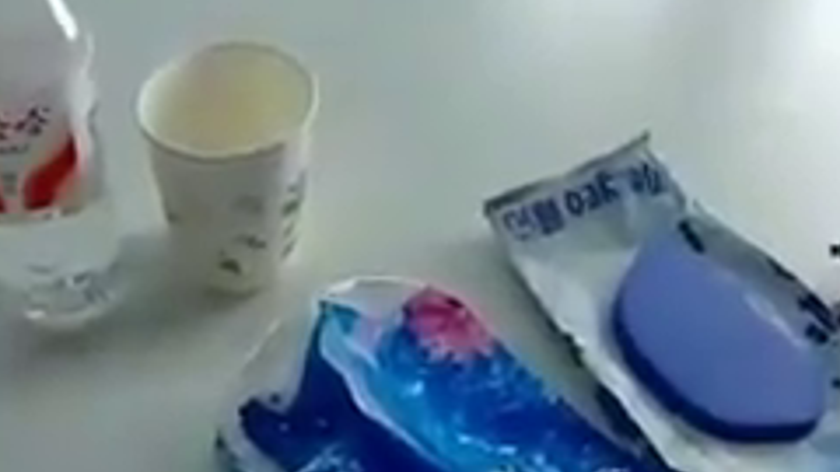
Input: Tell me how wide the white paper cup at (x=225, y=113) is.
Output: I'd say 5.5 cm.
Input: Longest side of the white paper cup at (x=225, y=113) — how long?
Output: Probably 9.9 cm.
Input: Estimate how far from the lens the white paper cup at (x=225, y=113) is.
Output: The camera is 29.1 cm from the white paper cup at (x=225, y=113).
